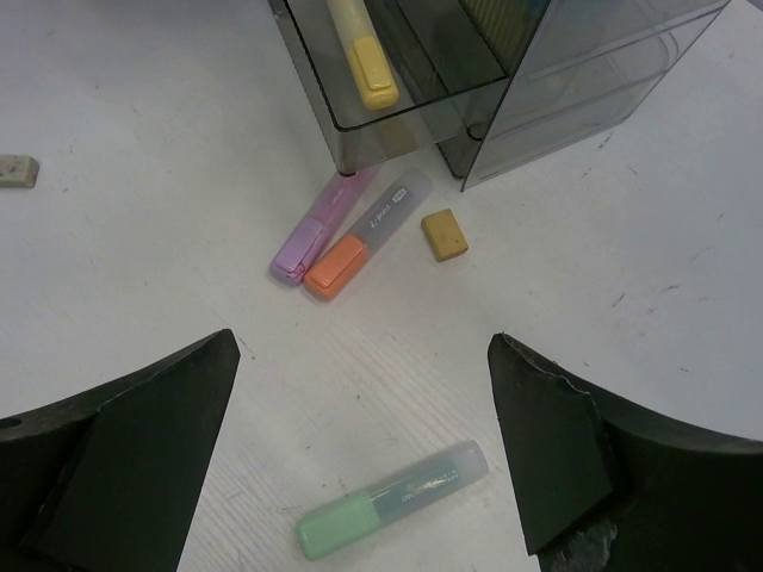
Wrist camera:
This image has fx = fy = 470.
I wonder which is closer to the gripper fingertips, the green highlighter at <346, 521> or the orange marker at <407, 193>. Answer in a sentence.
Weighing the green highlighter at <346, 521> against the orange marker at <407, 193>, the one closer to the hand is the green highlighter.

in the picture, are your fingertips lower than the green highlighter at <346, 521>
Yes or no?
No.

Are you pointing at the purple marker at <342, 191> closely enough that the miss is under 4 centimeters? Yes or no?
no

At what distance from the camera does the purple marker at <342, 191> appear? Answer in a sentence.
From the viewpoint of this photo, the purple marker at <342, 191> is 32.9 centimeters away.

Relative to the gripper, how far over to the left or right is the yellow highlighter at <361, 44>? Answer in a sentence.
The side offset from the fingertips to the yellow highlighter at <361, 44> works out to 0.8 centimeters to the left.

